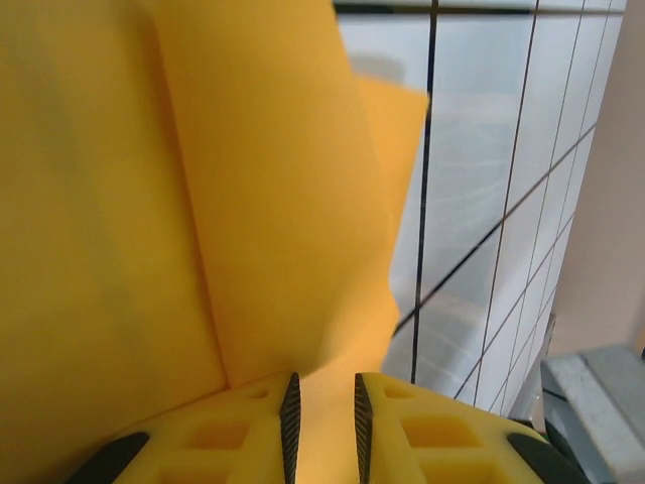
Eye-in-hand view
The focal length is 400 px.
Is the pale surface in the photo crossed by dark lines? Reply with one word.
Yes
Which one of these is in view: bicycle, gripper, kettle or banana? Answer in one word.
Gripper
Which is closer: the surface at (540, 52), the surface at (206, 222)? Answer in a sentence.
That would be the surface at (206, 222).
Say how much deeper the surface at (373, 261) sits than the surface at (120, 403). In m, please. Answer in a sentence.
The gap is 0.036 m.
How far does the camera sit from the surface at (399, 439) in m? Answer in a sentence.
The camera is 0.062 m from the surface at (399, 439).
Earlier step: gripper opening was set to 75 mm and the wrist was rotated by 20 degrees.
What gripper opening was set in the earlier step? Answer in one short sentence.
The gripper opening was set to 75 mm.
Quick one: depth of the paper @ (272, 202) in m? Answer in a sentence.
I'd say 0.073 m.
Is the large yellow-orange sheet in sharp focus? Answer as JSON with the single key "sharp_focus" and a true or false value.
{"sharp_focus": false}
